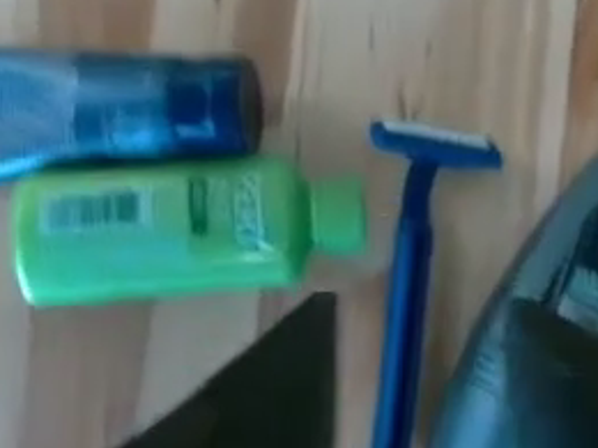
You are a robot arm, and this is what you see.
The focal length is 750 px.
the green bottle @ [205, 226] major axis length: 10 cm.
